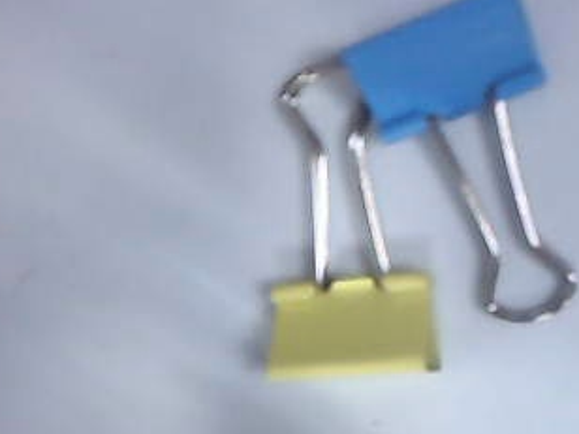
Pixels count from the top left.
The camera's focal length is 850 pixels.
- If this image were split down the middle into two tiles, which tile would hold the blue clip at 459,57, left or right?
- right
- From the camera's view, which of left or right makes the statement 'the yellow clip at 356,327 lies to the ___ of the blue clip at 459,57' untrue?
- right
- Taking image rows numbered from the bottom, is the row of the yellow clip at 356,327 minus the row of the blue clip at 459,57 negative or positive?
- negative
